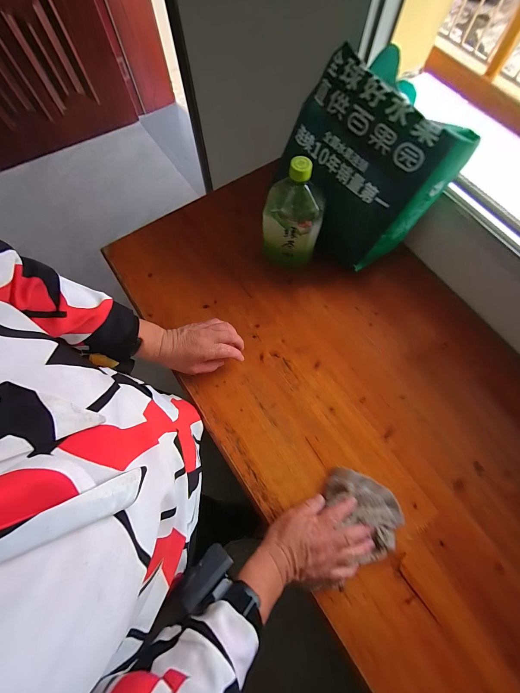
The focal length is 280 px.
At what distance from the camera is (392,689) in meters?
0.36

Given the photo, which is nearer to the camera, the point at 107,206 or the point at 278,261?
the point at 278,261

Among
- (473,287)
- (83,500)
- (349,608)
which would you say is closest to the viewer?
(83,500)

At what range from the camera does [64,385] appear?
0.659 ft

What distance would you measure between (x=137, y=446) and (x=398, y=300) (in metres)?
0.51

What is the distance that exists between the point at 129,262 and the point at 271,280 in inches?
11.89

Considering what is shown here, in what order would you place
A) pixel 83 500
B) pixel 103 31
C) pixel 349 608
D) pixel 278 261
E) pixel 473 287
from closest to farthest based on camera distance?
pixel 83 500, pixel 349 608, pixel 278 261, pixel 473 287, pixel 103 31

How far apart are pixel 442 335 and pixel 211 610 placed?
0.56 m

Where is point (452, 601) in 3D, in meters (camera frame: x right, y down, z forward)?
(0.274, 0.363, 0.392)

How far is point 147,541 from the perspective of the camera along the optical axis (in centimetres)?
22.1

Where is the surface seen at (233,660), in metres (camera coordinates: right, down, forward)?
(-0.026, 0.307, 0.270)

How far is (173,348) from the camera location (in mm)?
428

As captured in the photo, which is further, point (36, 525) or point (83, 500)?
point (83, 500)

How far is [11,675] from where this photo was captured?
12.3 centimetres

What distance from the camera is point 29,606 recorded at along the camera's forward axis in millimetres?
137

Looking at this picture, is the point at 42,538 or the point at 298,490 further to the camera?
the point at 298,490

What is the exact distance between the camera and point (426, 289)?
1.790 feet

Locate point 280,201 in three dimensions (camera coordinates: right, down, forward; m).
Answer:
(0.037, -0.261, 0.495)

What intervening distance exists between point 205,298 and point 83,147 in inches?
72.13

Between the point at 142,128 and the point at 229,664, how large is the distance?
2418mm

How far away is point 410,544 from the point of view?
419mm

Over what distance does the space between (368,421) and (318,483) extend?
5.26 inches

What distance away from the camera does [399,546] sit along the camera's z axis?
41.7 centimetres
